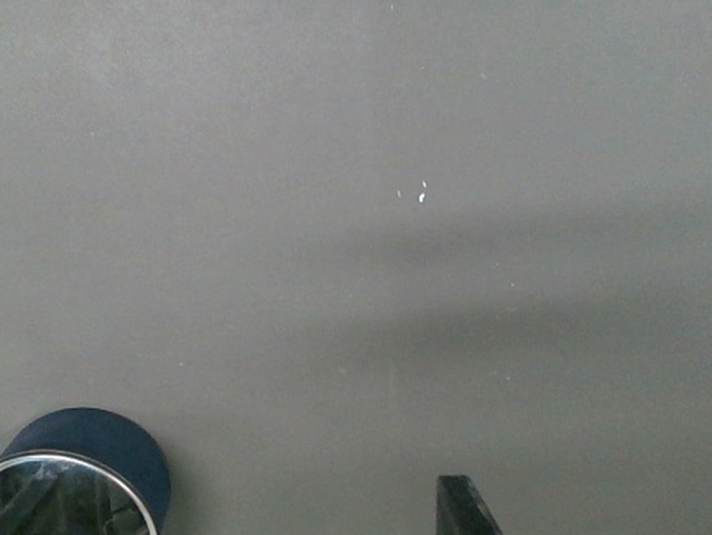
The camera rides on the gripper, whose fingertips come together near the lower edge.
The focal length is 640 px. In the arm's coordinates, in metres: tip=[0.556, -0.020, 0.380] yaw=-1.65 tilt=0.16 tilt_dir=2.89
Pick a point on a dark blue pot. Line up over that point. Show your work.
Dark blue pot: pixel (91, 493)
Spot straight below the gripper: (292, 239)
Gap right in the image ≈ -0.169 m
Gap up in the image ≈ -0.197 m
Image right, in the arm's axes = (cos(yaw), sin(yaw)) = (cos(-1.65), sin(-1.65)) = (-0.079, -0.997)
Image up, in the arm's axes = (-sin(yaw), cos(yaw)) = (0.997, -0.079)
Move = gap right · image right + gap up · image up = -0.169 · (-0.079, -0.997) + (-0.197) · (0.997, -0.079) = (-0.183, 0.184) m
New position = tip + move = (0.556, -0.020) + (-0.183, 0.184) = (0.373, 0.164) m
Distance to move = √((-0.183)² + 0.184²) = 0.260 m
Lined up before the move (within 0.02 m)? 0.260 ≥ 0.02, so no
